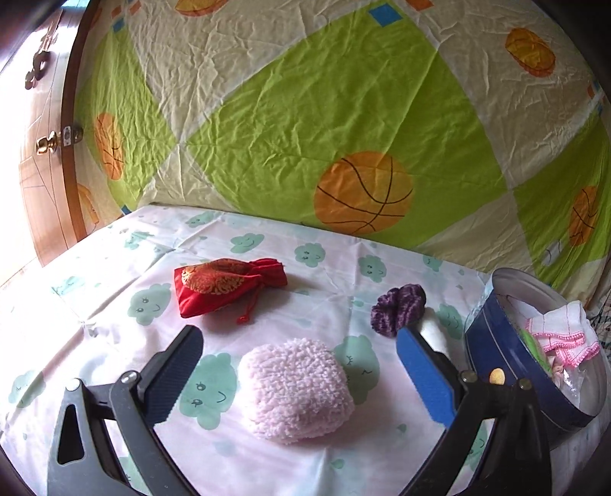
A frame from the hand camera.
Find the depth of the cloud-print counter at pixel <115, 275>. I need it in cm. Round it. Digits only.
23
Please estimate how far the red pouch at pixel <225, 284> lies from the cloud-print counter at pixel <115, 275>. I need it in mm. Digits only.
169
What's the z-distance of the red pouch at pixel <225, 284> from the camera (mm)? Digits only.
211
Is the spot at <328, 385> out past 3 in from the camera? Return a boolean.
True
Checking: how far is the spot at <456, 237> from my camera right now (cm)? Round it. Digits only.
34
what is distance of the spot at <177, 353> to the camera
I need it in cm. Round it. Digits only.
8
